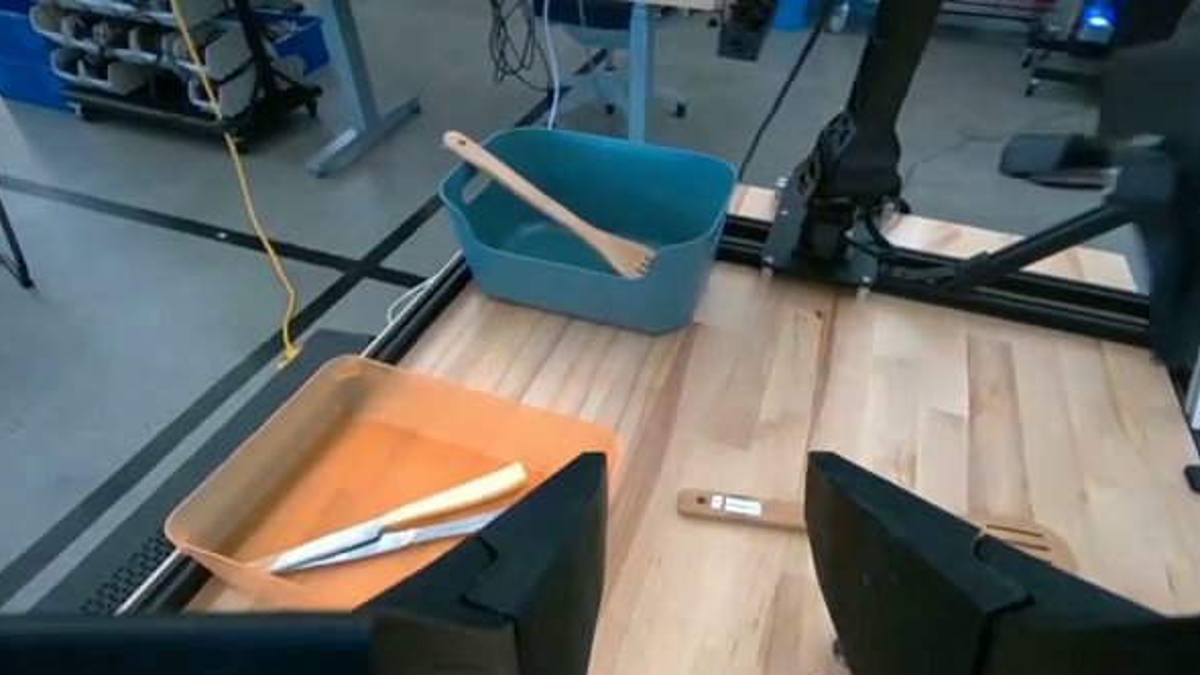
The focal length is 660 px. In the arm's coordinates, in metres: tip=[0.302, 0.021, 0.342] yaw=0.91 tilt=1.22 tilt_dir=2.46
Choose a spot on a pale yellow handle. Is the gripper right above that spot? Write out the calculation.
Pale yellow handle: pixel (485, 488)
Going straight down, the gripper lands: below the image
Offset right in the image ≈ -0.121 m
Offset up in the image ≈ 0.260 m
Image right, in the arm's axes = (cos(yaw), sin(yaw)) = (cos(0.91), sin(0.91)) = (0.614, 0.790)
Image up, in the arm's axes = (-sin(yaw), cos(yaw)) = (-0.790, 0.614)
Move = offset right * image right + offset up * image up = -0.121 * (0.614, 0.790) + 0.260 * (-0.790, 0.614) = (-0.280, 0.064) m
Goal = tip + move = (0.302, 0.021) + (-0.280, 0.064) = (0.022, 0.085) m
Length of the move = sqrt((-0.280)^2 + 0.064^2) = 0.287 m
Lined up (within 0.02 m)? 0.287 >= 0.02, so no
